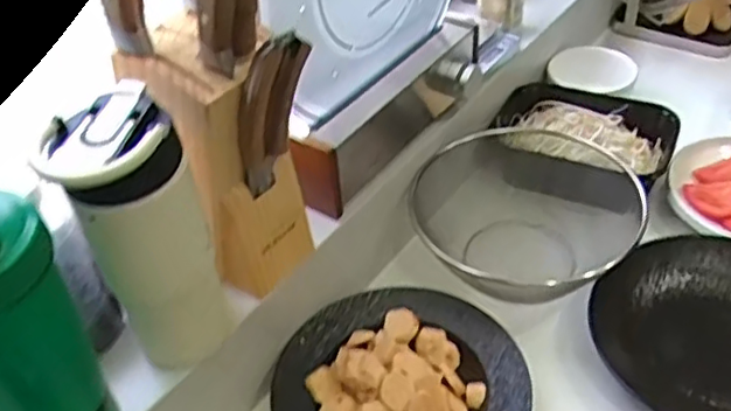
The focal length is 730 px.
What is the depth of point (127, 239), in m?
0.49
